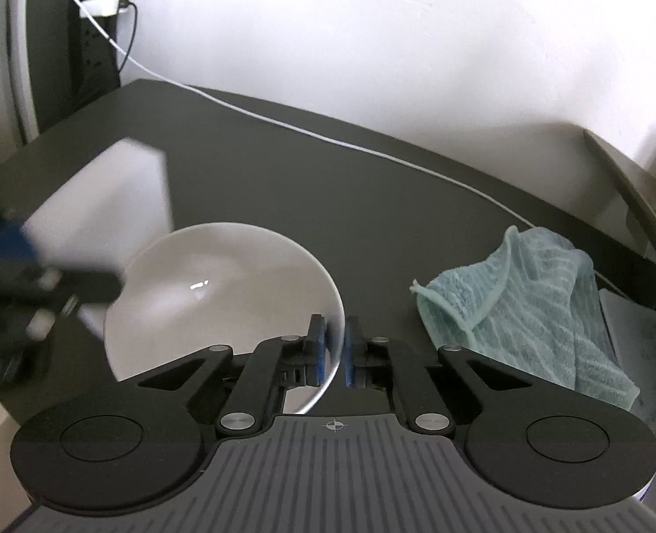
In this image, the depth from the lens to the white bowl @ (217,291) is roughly 165 mm.
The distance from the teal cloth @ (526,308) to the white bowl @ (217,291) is 238 mm.
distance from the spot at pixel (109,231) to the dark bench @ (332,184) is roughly 231 mm
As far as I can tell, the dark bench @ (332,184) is 316 mm from the camera.
